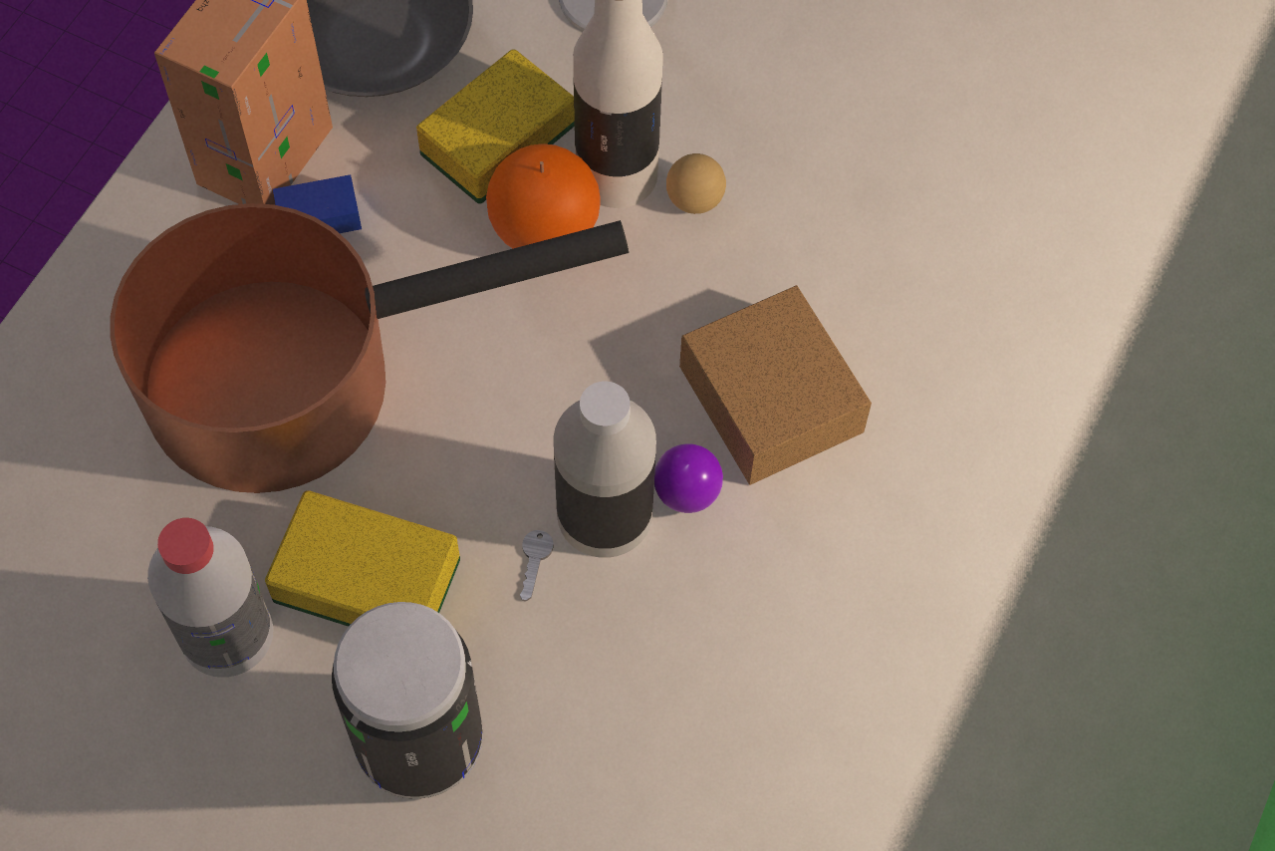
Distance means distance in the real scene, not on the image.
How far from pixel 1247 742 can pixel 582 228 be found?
553 millimetres

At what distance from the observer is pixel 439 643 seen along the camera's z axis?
1.134 meters

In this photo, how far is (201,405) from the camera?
135.4 cm

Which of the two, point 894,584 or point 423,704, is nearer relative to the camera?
point 423,704

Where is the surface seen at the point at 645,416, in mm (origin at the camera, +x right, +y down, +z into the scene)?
(5, -6, 1231)

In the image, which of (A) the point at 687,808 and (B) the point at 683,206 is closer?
(A) the point at 687,808

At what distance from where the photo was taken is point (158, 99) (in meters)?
2.249

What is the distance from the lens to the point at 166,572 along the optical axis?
1.167 m

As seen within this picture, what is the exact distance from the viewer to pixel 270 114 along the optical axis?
1.358 metres

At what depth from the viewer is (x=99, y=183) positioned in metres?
2.196

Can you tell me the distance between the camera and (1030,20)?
151.8 cm

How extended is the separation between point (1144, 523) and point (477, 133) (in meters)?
0.536

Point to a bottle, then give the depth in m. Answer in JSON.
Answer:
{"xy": [209, 598], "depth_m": 1.173}

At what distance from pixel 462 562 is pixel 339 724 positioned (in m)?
0.134

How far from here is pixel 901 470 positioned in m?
1.344

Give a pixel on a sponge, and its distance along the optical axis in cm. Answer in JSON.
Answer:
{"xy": [358, 561], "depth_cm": 127.0}

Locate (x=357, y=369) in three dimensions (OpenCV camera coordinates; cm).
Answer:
(-17.8, -3.6, 126.7)

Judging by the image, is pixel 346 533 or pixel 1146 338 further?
pixel 1146 338

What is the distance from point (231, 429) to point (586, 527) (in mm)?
231
